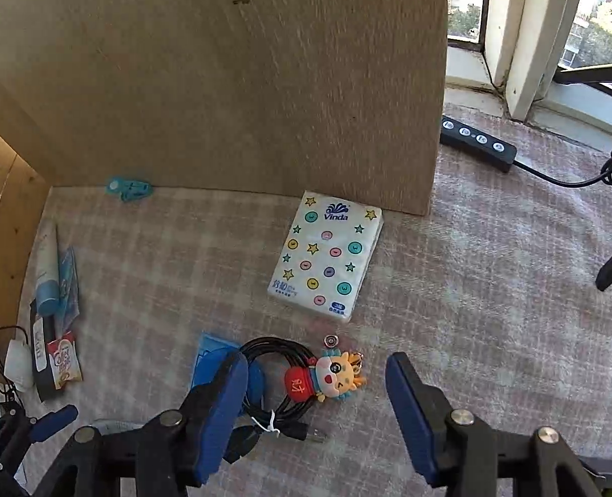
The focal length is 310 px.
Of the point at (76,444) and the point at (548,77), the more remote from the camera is the point at (548,77).
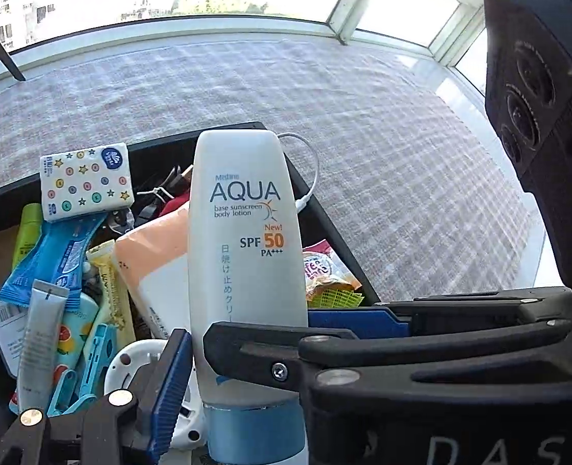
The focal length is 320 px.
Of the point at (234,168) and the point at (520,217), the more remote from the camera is the point at (520,217).
